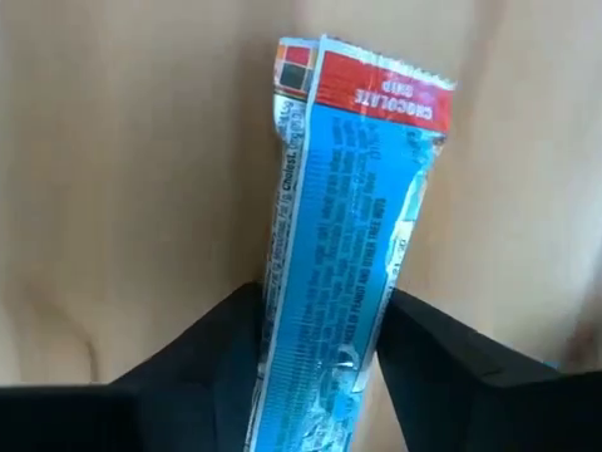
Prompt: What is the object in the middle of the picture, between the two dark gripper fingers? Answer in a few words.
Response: a wrapped snack bar

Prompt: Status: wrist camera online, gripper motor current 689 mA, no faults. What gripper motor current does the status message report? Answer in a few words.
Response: 689 mA

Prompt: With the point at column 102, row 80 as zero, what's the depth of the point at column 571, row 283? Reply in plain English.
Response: The depth of the point at column 571, row 283 exceeds that of the point at column 102, row 80 by 20 millimeters.

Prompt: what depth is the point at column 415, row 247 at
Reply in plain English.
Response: In camera coordinates, the point at column 415, row 247 has a depth of 110 millimeters.

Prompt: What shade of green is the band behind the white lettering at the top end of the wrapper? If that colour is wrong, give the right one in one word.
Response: Red

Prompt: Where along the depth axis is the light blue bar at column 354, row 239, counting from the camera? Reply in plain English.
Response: The scene depth at the light blue bar at column 354, row 239 is 86 millimeters.

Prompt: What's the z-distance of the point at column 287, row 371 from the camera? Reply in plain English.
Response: The camera is separated from the point at column 287, row 371 by 92 millimeters.

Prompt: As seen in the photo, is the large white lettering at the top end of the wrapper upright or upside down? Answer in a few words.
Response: upside down

